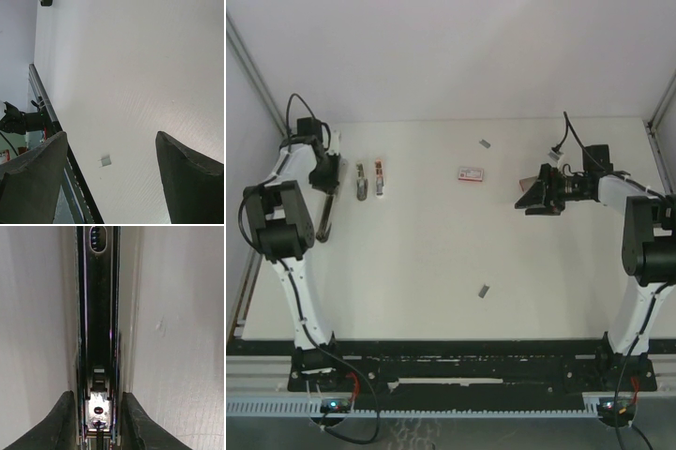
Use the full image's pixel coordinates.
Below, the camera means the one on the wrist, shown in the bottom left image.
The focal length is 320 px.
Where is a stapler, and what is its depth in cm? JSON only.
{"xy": [98, 292], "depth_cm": 11.9}
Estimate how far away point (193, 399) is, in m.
0.17
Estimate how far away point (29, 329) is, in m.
0.15
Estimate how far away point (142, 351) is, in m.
0.16
